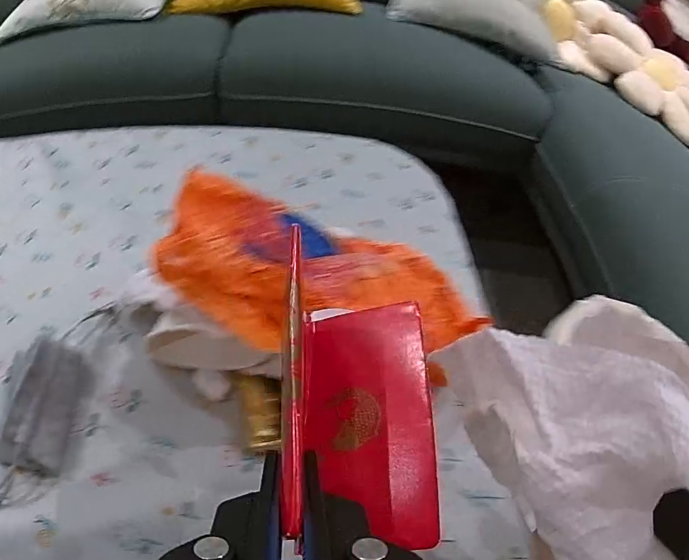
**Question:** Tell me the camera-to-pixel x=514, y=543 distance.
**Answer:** 220mm from the camera.

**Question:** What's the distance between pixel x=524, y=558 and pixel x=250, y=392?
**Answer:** About 200mm apart.

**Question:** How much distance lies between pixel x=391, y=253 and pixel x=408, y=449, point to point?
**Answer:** Looks like 203mm.

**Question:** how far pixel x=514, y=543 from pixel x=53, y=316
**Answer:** roughly 345mm

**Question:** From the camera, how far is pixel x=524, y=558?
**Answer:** Somewhere near 215mm.

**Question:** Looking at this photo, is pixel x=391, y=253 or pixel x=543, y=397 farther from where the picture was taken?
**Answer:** Pixel x=391, y=253.

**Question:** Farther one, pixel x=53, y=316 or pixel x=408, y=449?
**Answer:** I think pixel x=53, y=316.

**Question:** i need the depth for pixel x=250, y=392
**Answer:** The depth is 244mm.

